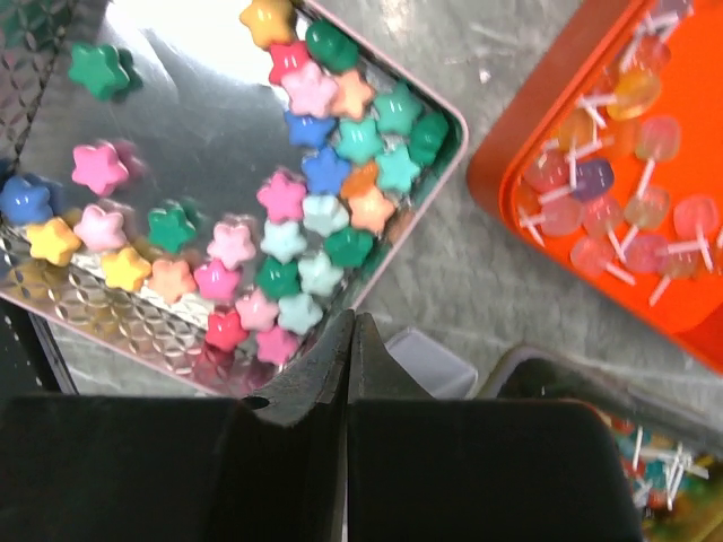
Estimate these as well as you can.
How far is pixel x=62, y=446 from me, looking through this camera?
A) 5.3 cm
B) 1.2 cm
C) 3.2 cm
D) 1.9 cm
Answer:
C) 3.2 cm
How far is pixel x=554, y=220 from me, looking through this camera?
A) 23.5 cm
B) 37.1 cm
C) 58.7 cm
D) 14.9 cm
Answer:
A) 23.5 cm
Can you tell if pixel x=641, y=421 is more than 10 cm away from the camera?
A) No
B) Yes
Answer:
B) Yes
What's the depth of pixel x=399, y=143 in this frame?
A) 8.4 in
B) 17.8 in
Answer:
A) 8.4 in
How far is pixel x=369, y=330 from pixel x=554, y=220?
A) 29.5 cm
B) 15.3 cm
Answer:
B) 15.3 cm
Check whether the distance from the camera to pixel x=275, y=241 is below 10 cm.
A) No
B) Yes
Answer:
A) No
